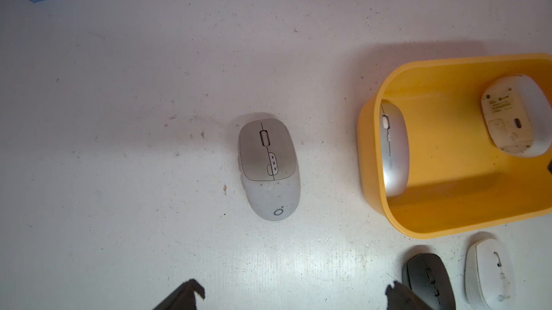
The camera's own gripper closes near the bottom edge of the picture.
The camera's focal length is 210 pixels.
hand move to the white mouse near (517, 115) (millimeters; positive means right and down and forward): (268, -41, 187)
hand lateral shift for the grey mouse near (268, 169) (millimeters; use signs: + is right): -23
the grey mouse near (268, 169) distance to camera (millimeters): 212
